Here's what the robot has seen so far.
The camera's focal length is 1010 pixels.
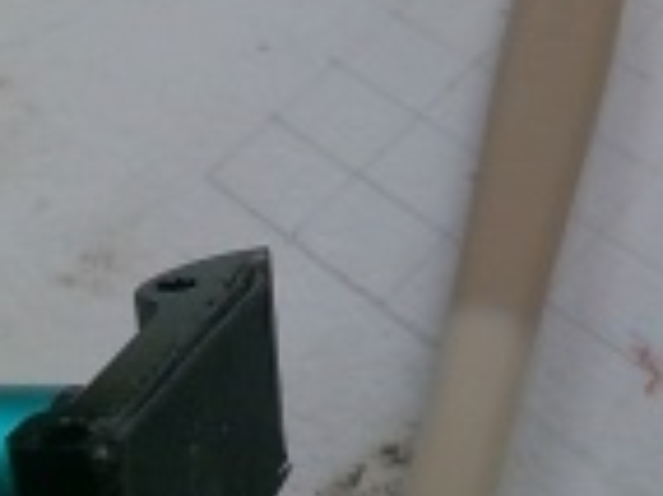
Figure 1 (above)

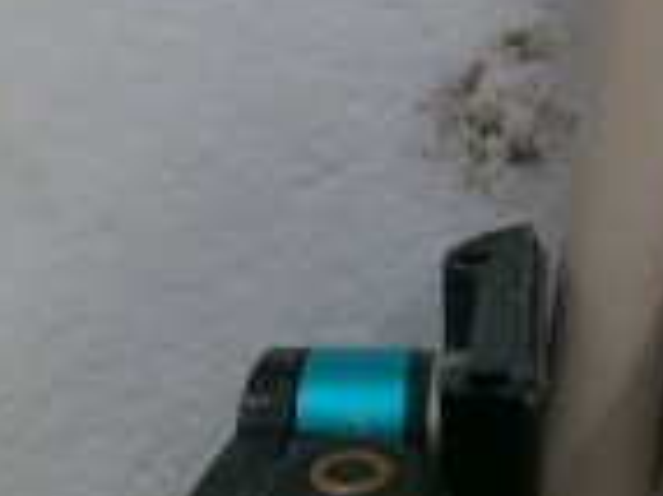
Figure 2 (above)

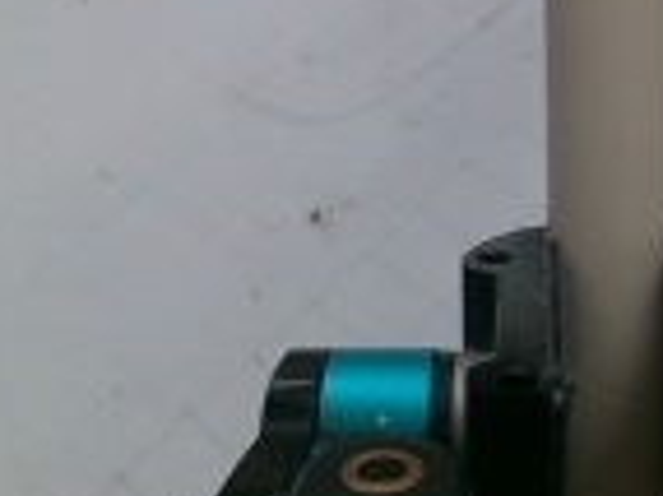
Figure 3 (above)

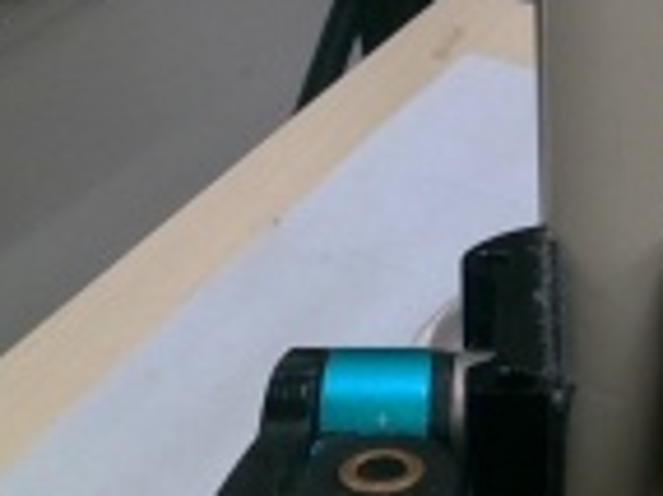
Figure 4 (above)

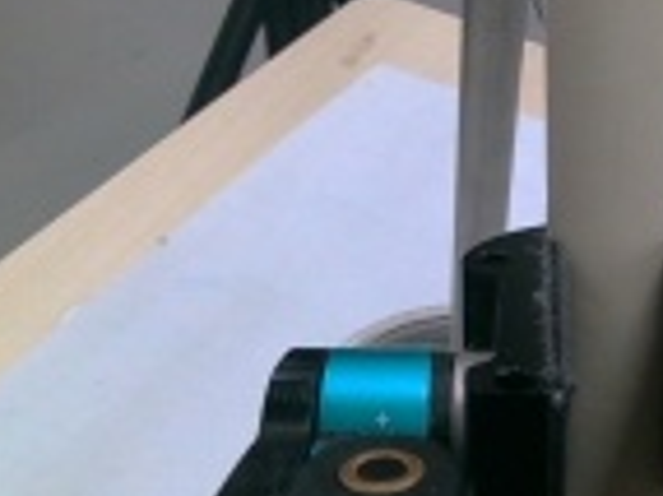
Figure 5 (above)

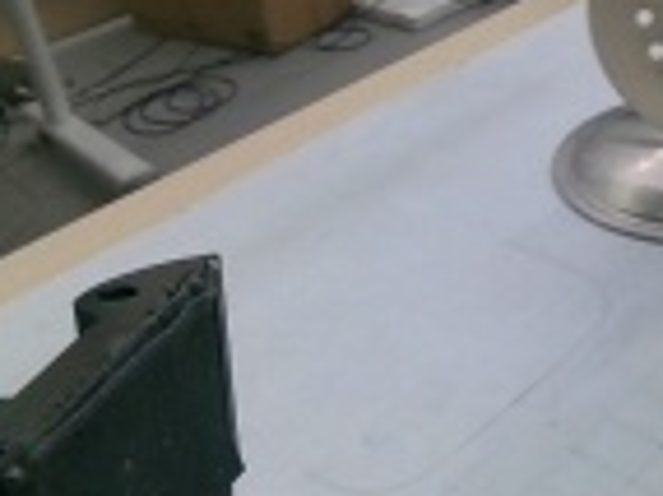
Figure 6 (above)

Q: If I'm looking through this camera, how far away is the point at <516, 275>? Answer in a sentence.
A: The point at <516, 275> lies at roughly 422 millimeters from the camera.
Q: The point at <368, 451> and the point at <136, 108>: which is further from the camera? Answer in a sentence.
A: Comparing the point at <368, 451> with the point at <136, 108>, the object at greater depth is the point at <136, 108>.
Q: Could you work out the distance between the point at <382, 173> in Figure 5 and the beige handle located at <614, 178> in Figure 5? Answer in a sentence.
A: A straight line from the point at <382, 173> in Figure 5 to the beige handle located at <614, 178> in Figure 5 would be 470 millimeters long.
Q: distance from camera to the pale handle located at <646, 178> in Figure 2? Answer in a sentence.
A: From where the picture was taken, the pale handle located at <646, 178> in Figure 2 is about 91 millimeters away.
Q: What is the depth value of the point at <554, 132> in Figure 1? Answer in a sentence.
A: The point at <554, 132> in Figure 1 appears at a camera distance of 201 millimeters.
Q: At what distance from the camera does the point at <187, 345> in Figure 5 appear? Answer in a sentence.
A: Relative to the camera, the point at <187, 345> in Figure 5 sits at a depth of 480 millimeters.
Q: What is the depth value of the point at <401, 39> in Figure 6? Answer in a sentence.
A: From the lens, the point at <401, 39> in Figure 6 is about 2388 millimeters away.
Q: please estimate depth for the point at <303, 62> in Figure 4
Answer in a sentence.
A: The distance between the lens and the point at <303, 62> in Figure 4 is 1917 millimeters.
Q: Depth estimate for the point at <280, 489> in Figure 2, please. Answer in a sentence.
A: Looking through the camera, the point at <280, 489> in Figure 2 is about 69 millimeters away.
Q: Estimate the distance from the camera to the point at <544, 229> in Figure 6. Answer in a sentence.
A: The camera is separated from the point at <544, 229> in Figure 6 by 449 millimeters.
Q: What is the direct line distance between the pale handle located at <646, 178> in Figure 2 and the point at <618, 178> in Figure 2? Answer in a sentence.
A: Going straight from the pale handle located at <646, 178> in Figure 2 to the point at <618, 178> in Figure 2 covers 3 millimeters.
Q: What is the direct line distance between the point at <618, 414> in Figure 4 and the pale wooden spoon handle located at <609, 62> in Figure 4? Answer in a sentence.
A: The segment joining the point at <618, 414> in Figure 4 and the pale wooden spoon handle located at <609, 62> in Figure 4 has a length of 35 millimeters.
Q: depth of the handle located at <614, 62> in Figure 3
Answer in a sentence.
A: From the lens, the handle located at <614, 62> in Figure 3 is about 90 millimeters away.
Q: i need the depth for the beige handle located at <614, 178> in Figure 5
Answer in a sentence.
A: From the look of it, the beige handle located at <614, 178> in Figure 5 is 94 millimeters from the camera.
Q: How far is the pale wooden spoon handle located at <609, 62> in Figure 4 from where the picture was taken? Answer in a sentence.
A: Along the camera's viewing axis, the pale wooden spoon handle located at <609, 62> in Figure 4 is 91 millimeters out.
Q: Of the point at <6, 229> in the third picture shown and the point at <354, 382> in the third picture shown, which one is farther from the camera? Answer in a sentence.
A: Between the point at <354, 382> in the third picture shown and the point at <6, 229> in the third picture shown, the object deeper in the scene is the point at <6, 229> in the third picture shown.
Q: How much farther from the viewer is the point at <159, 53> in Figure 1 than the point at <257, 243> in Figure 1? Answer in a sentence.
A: The depth gap between the point at <257, 243> in Figure 1 and the farther point at <159, 53> in Figure 1 is 31 millimeters.
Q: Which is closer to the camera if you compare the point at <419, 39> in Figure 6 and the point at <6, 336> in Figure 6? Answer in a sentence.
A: Of the point at <6, 336> in Figure 6 and the point at <419, 39> in Figure 6, the one nearer the lens is the point at <6, 336> in Figure 6.
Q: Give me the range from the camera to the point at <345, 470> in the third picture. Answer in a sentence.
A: Measured from the camera, the point at <345, 470> in the third picture is 71 millimeters away.
